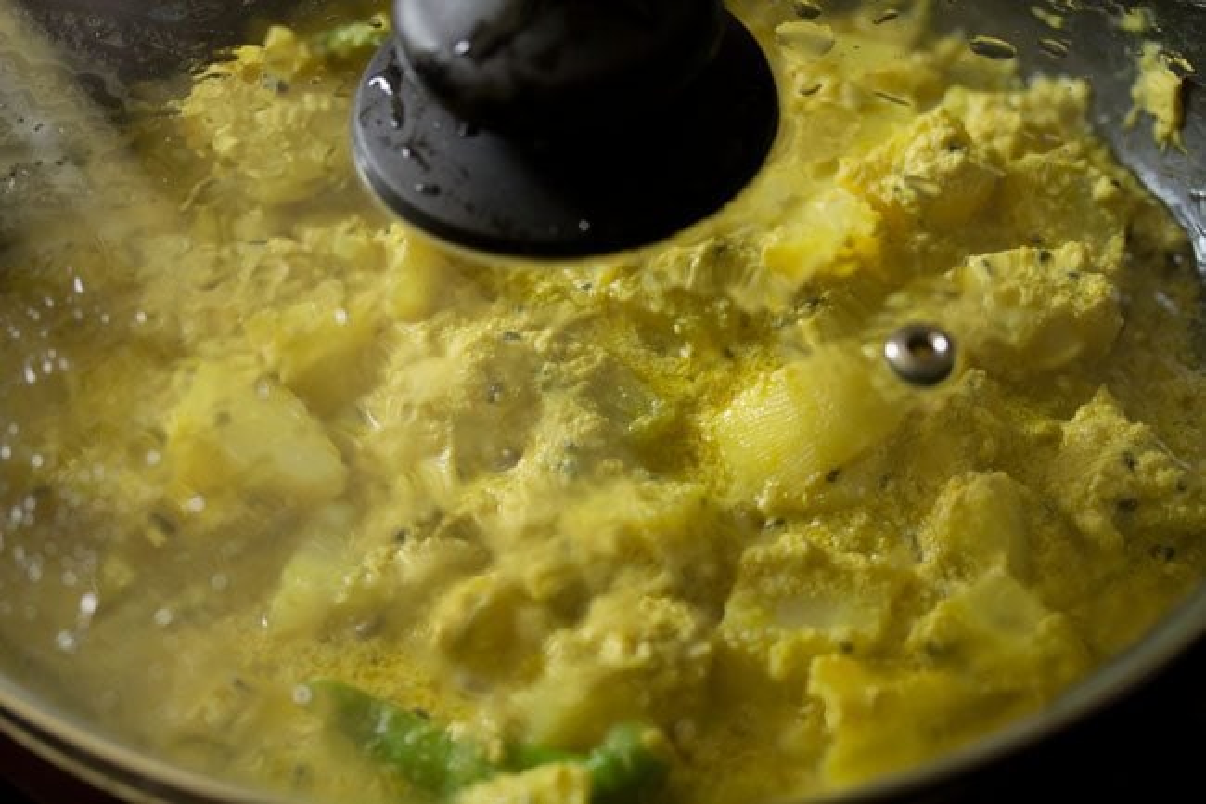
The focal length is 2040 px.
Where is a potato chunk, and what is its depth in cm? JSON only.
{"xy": [804, 422], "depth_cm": 31.4}
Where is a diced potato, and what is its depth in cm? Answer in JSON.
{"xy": [895, 715], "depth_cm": 28.2}
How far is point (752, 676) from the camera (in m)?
0.297
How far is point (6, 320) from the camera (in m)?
0.319
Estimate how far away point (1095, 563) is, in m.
0.310
